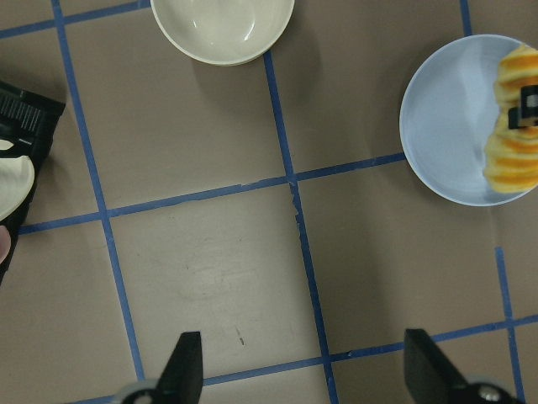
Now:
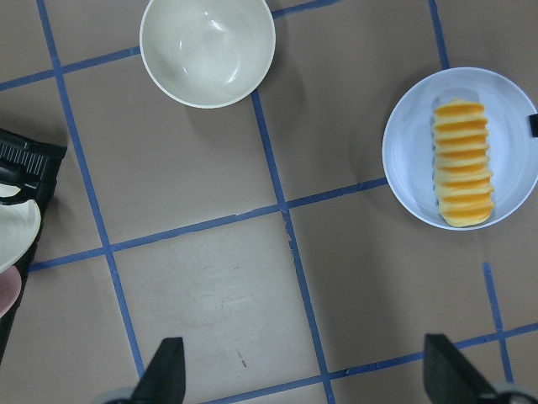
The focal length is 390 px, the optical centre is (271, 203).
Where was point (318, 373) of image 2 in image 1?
[318, 354]
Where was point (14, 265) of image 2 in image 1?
[3, 224]
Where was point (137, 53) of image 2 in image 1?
[145, 6]
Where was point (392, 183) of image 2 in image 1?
[409, 156]
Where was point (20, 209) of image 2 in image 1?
[12, 165]
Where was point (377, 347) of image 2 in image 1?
[382, 330]
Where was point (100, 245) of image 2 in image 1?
[96, 209]
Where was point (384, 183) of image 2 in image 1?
[399, 159]
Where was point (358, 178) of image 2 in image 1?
[372, 152]
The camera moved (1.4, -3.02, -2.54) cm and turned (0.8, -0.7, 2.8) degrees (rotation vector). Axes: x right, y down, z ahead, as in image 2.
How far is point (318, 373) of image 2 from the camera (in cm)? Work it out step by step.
Match in image 1: (318, 354)
Lens distortion: small
Corrected for the turn = (318, 354) rotated by (-0.8, 0.7, -2.8) degrees = (331, 358)
Shift in y = 358 - 373 = -15 px
Pixels from centre = 358 - 203 = 155 px
Depth = (focal length * move down - pixels from centre * move ahead) / shift = (390 * (-3.02) - 155 * (-2.54)) / (-15) = (-1177.8 - (-393.7)) / (-15) = -784.1 / (-15) = 52.3 cm
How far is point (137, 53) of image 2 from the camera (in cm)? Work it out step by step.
Match in image 1: (145, 6)
Lens distortion: small
Corrected for the turn = (145, 6) rotated by (-0.8, 0.7, -2.8) degrees = (142, 20)
Shift in y = 20 - 53 = -33 px
Pixels from centre = 20 - 203 = -183 px
Depth = (focal length * move down - pixels from centre * move ahead) / shift = (390 * (-3.02) - (-183) * (-2.54)) / (-33) = (-1177.8 - 464.82) / (-33) = -1642.62 / (-33) = 49.8 cm
